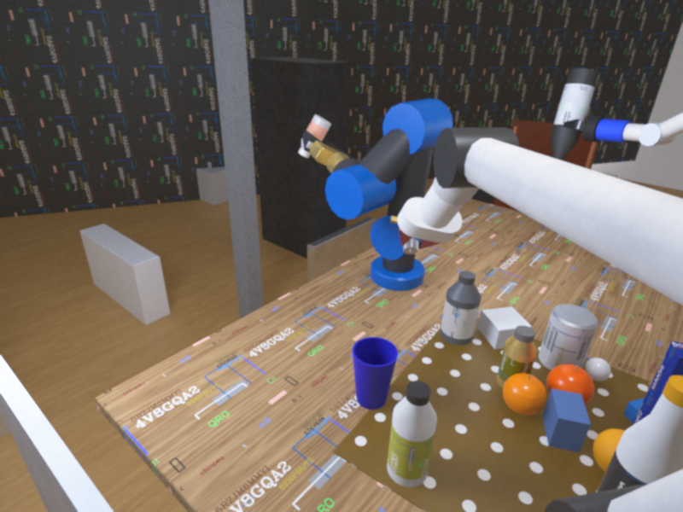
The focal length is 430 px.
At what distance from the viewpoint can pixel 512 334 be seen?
830 millimetres

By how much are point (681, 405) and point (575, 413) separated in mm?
209

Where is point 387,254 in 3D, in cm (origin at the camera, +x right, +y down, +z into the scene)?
(10.5, -0.3, 100.1)

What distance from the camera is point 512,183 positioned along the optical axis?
43.9 cm

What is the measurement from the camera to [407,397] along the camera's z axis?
0.535 meters

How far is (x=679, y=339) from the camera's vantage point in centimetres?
88.7

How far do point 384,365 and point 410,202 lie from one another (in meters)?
0.264

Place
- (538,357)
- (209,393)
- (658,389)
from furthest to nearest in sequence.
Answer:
1. (538,357)
2. (209,393)
3. (658,389)

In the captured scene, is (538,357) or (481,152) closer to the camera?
(481,152)

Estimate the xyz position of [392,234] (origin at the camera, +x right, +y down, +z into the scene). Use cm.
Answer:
(11.4, -4.9, 97.1)

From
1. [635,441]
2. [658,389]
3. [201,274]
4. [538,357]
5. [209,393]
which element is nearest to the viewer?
[635,441]

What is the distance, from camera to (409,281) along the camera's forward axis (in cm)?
101.0

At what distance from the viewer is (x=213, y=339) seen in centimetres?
84.7

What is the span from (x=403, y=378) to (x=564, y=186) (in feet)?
1.595

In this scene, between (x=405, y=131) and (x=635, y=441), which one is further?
(x=405, y=131)

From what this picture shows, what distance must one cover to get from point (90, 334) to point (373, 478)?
179.5 centimetres

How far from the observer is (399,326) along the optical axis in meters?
0.900

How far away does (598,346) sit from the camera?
86.0cm

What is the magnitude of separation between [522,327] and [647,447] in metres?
0.273

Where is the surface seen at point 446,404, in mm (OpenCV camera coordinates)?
(171, 244, 710)

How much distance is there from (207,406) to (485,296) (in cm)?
65.2

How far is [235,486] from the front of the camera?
1.888 ft
